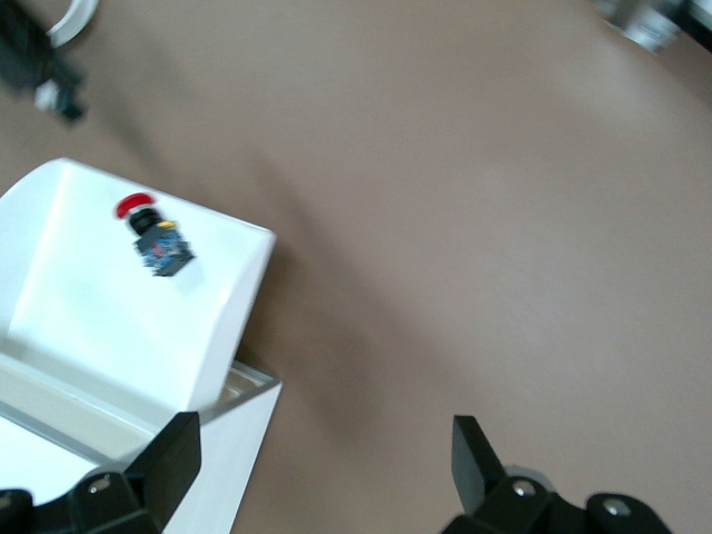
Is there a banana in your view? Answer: No, I don't see a banana.
Which is at a greater distance from the camera, the spot at (x=454, y=473) or the spot at (x=57, y=358)? Answer: the spot at (x=57, y=358)
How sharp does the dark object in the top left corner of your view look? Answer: Somewhat blurry
Can you tell me whether the spot at (x=181, y=456) or the spot at (x=590, y=213) is closer to the camera? Answer: the spot at (x=181, y=456)
Say the depth of the drawer seen at (x=89, y=322). Answer: about 438 millimetres
In terms of distance from the camera, does the spot at (x=590, y=95) exceed the spot at (x=593, y=503)? (yes/no) Answer: yes
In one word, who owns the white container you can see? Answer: Unknown
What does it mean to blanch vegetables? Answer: Briefly boiling, then chilling them
